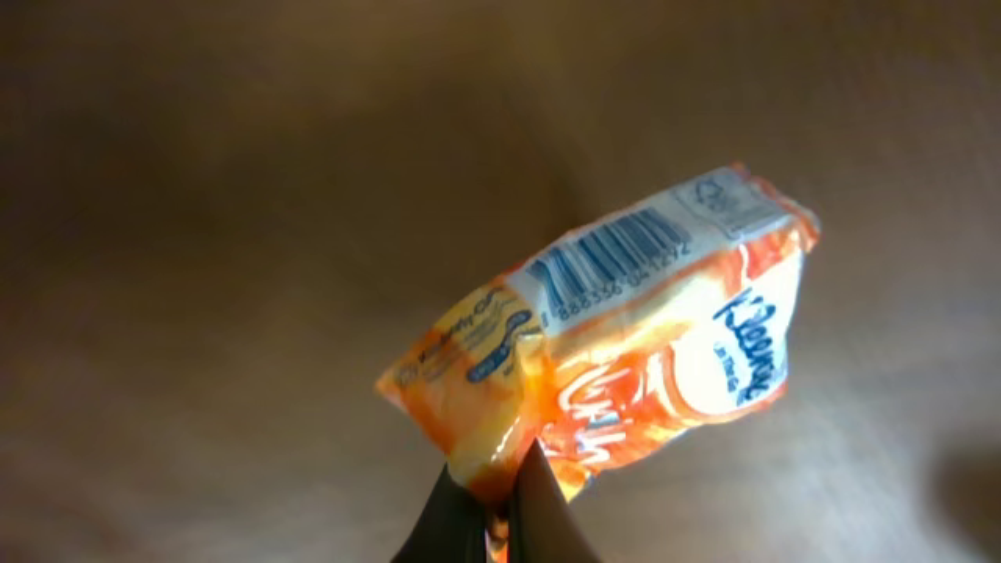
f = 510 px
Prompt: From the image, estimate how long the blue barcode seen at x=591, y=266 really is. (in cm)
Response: The longest visible dimension of the blue barcode seen at x=591, y=266 is 2.6 centimeters.

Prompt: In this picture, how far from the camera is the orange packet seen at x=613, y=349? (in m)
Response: From the lens, the orange packet seen at x=613, y=349 is about 0.081 meters away.

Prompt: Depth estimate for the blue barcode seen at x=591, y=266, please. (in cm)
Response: The blue barcode seen at x=591, y=266 appears at a camera distance of 8.6 centimeters.

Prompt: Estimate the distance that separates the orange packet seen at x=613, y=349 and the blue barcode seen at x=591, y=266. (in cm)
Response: The distance of the orange packet seen at x=613, y=349 from the blue barcode seen at x=591, y=266 is about 1.4 centimeters.

